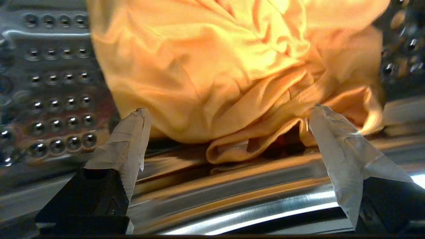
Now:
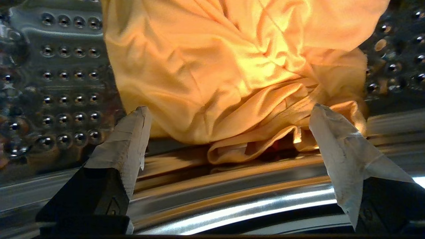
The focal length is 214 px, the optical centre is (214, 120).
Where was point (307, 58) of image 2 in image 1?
[312, 42]
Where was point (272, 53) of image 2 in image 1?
[272, 39]
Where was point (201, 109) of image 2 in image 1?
[197, 105]
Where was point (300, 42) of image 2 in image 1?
[302, 23]
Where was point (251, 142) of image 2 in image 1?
[252, 138]
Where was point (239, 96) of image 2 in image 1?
[238, 88]
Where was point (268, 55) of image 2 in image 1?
[267, 42]
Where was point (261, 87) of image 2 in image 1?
[262, 78]
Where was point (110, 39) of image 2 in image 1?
[96, 36]
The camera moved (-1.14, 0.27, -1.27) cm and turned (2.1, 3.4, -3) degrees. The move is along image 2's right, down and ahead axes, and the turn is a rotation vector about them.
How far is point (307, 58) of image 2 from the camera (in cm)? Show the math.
In image 1: (312, 42)
Lens distortion: small
Without the rotation = (312, 42) rotated by (-2.1, -3.4, 3) degrees = (300, 57)
Disparity in x = 300 - 307 = -7 px, too small to triangulate
Estimated depth ≈ 17.8 cm
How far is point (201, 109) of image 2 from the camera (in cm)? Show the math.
In image 1: (197, 105)
Lens distortion: small
Without the rotation = (197, 105) rotated by (-2.1, -3.4, 3) degrees = (185, 112)
Disparity in x = 185 - 201 = -16 px
Pixels from centre = 185 - 214 = -29 px
Depth = (focal length * move right - pixels from centre * move ahead) / disparity = (214 * (-1.14) - (-29) * (-1.27)) / (-16) = (-243.96 - 36.83) / (-16) = -280.79 / (-16) = 17.5 cm
